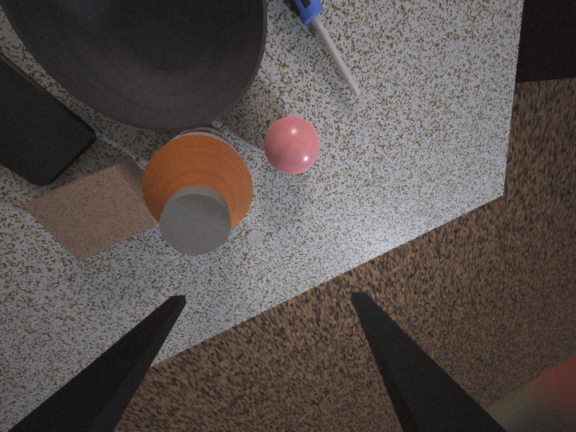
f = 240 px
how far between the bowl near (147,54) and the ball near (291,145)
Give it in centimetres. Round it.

I get 14 cm.

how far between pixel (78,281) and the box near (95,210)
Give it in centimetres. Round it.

I get 12 cm.

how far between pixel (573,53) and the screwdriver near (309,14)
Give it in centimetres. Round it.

I get 143 cm.

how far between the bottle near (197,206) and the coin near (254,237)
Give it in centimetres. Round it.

I get 20 cm.

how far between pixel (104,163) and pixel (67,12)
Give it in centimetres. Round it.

I get 11 cm.

